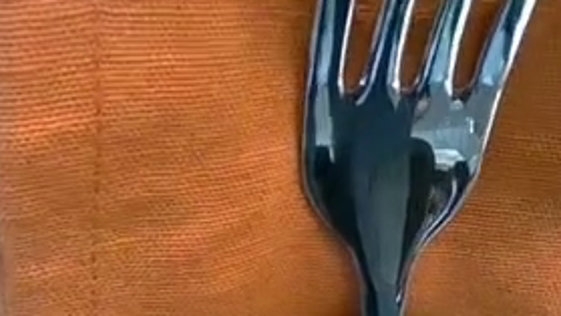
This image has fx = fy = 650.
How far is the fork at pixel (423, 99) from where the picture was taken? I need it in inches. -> 3.5
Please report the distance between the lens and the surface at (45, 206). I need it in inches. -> 3.4
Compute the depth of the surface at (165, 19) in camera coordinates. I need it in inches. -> 3.2
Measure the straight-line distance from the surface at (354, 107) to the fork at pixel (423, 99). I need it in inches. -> 0.4
